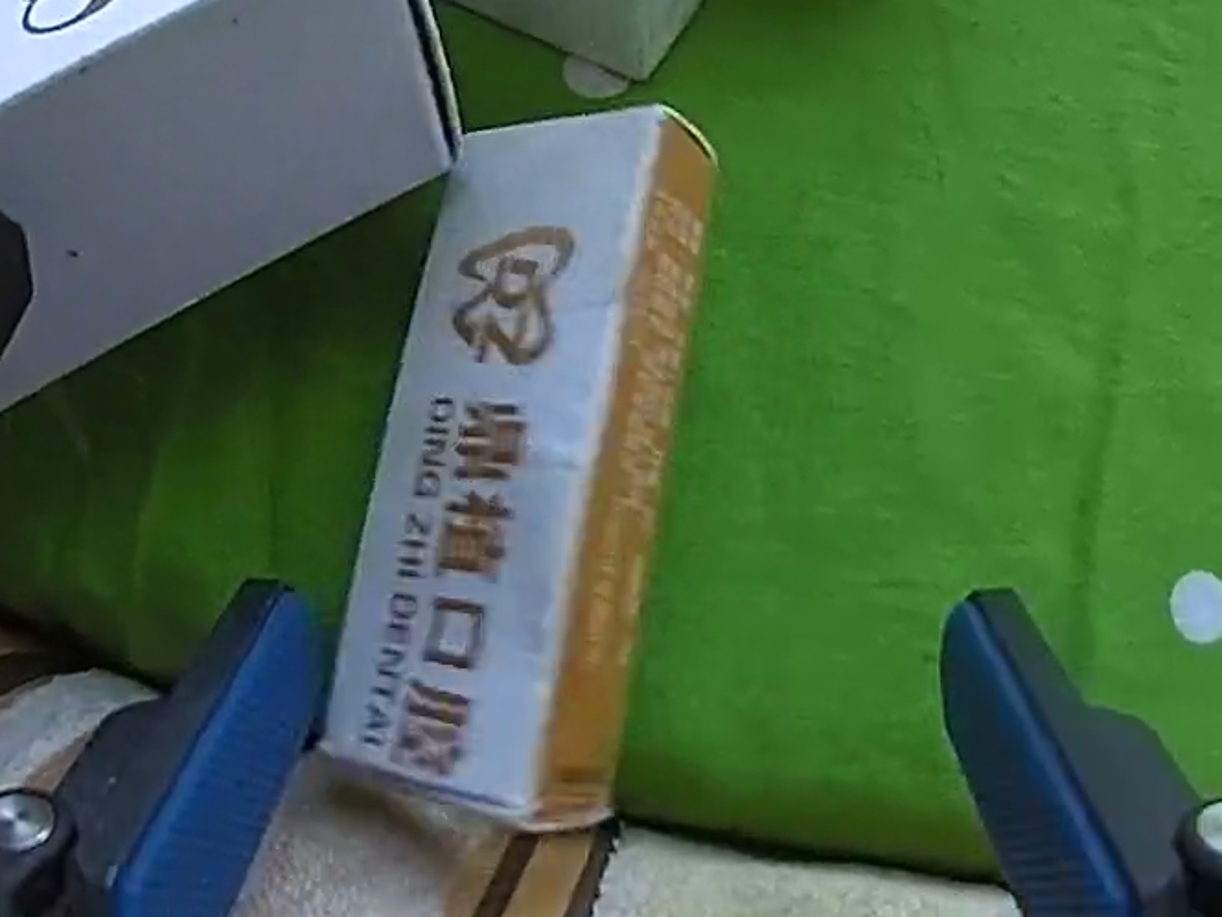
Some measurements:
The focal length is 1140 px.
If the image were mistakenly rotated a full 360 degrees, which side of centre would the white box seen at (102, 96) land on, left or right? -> left
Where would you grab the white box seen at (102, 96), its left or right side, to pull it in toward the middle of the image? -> right
